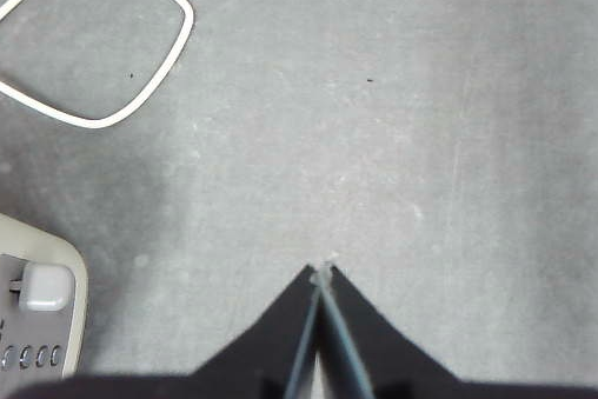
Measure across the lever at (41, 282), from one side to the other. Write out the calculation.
Actual size ≈ 2.7 cm
Edge pixels: (38, 311), (44, 263)
Size in pixels = sqrt((44 - 38)^2 + (311 - 263)^2) = 48 px
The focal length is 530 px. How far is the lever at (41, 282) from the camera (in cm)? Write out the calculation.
Distance = focal length * actual size / size in pixels = 530 * 2.7 / 48 = 29.8 cm
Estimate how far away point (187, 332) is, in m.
0.44
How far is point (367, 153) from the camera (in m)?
0.49
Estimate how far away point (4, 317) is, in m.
0.30
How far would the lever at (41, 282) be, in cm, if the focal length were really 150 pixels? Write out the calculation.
Distance = focal length * actual size / size in pixels = 150 * 2.7 / 48 = 8.4 cm
